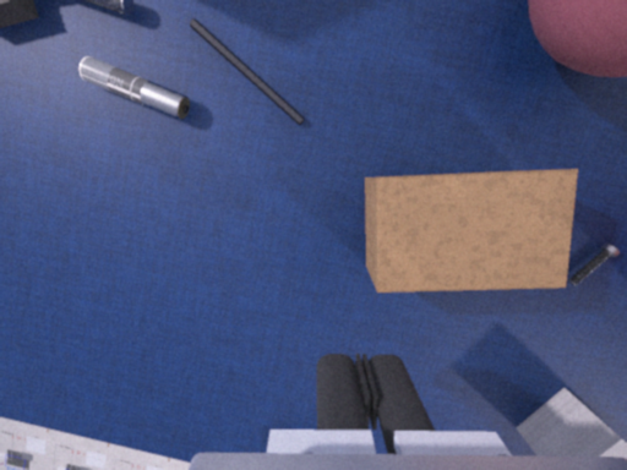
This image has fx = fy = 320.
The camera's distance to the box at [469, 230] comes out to 11.0 cm.
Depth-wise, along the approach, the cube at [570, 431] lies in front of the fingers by 2.5 cm.
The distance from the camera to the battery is 13.2 cm.
